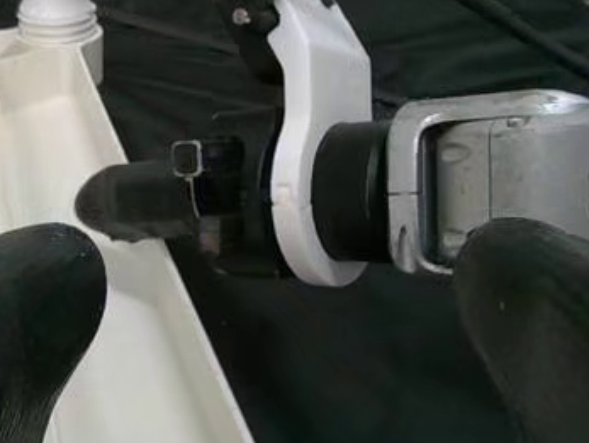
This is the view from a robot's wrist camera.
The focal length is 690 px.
Operator: Next: the spot at pixel [425, 207] or the spot at pixel [538, 408], which is closer to the camera?
Robot: spot at pixel [538, 408]
Operator: Report the depth value at the spot at pixel [280, 421]. Answer in centimetres. Number only.
Robot: 24.4
Operator: please estimate depth for the spot at pixel [73, 99]
Answer in centimetres. Number only.
Robot: 37.0
